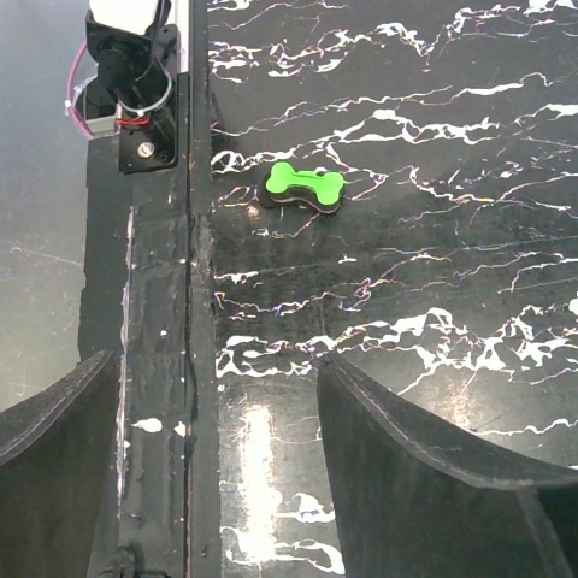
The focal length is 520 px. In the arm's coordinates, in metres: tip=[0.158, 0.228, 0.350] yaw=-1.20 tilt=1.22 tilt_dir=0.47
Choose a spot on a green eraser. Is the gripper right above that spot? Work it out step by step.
Green eraser: pixel (323, 183)
Going straight down, the gripper lands at: (312, 436)
Offset right in the picture ≈ 0.028 m
Offset up in the picture ≈ 0.232 m
Picture right, in the arm's axes = (cos(yaw), sin(yaw)) = (cos(-1.20), sin(-1.20)) = (0.362, -0.932)
Picture up, in the arm's axes = (-sin(yaw), cos(yaw)) = (0.932, 0.362)
Move = offset right · picture right + offset up · picture up = 0.028 · (0.362, -0.932) + 0.232 · (0.932, 0.362) = (0.226, 0.058) m
New position = tip + move = (0.158, 0.228) + (0.226, 0.058) = (0.384, 0.286) m
Distance to move = √(0.226² + 0.058²) = 0.233 m
Lined up (within 0.02 m)? 0.233 ≥ 0.02, so no
